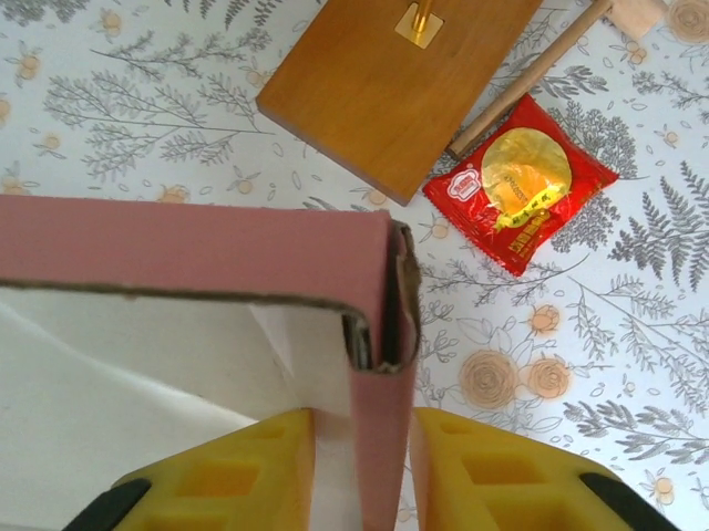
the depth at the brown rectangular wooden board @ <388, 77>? 28.3 cm
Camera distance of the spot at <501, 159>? 28.0 cm
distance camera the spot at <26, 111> 28.8 cm
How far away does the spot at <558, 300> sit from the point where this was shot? 29.3 cm
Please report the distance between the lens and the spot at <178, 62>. 29.6 cm
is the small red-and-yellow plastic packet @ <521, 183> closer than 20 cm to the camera no
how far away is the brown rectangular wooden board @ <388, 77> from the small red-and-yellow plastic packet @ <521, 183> 11.1 cm
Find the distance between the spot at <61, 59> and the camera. 29.3 cm
